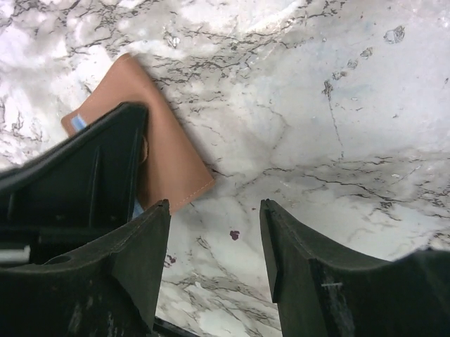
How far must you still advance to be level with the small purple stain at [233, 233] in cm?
1.7cm
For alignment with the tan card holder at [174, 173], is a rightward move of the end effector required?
nope
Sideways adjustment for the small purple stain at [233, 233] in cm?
right: 1.1cm
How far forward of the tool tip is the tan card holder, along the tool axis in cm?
3.9cm
